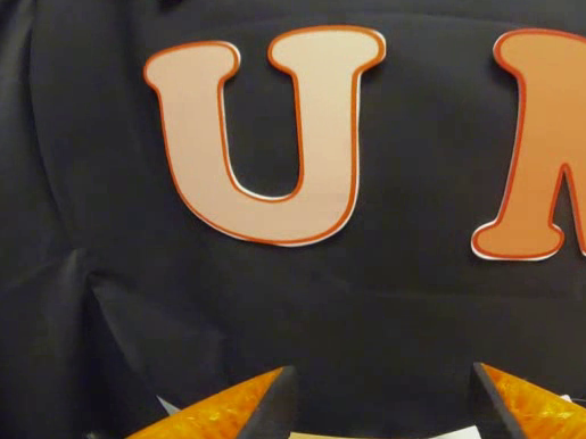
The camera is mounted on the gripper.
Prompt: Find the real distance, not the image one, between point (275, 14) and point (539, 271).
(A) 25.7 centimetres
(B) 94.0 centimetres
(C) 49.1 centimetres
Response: (C)

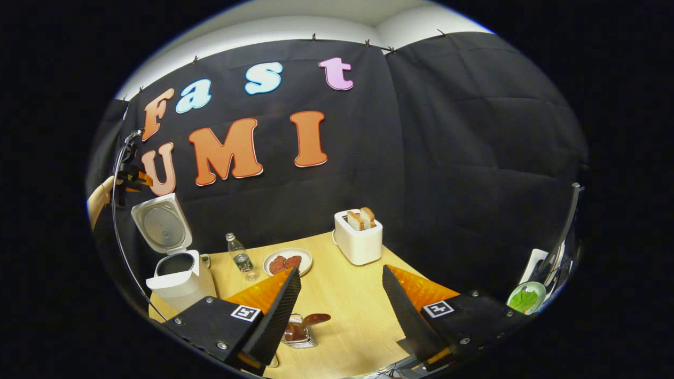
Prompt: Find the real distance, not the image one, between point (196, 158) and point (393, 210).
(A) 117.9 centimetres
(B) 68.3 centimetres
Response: (A)

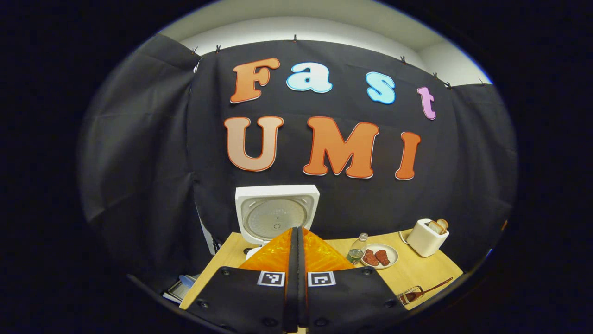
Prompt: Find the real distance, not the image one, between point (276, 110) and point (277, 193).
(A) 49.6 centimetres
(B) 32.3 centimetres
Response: (A)

